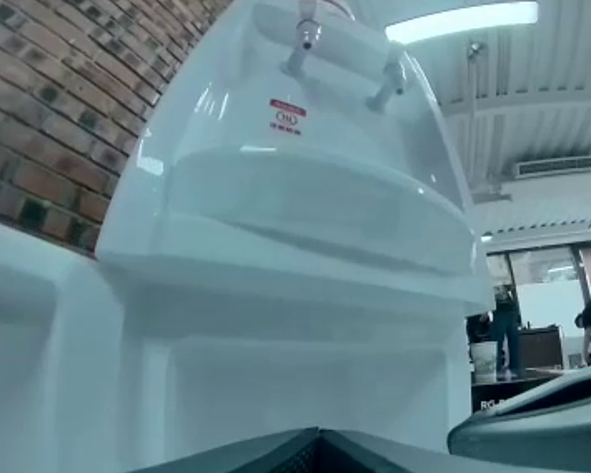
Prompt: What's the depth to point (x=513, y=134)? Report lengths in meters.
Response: 2.437 m.

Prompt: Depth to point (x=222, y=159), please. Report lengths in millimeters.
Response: 122 mm.

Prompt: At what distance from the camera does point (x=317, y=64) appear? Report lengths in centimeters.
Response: 29.0 cm.

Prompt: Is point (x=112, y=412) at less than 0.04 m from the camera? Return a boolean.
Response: False

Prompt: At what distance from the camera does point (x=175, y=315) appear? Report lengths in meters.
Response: 0.130 m.

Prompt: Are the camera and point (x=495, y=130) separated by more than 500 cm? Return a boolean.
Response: False

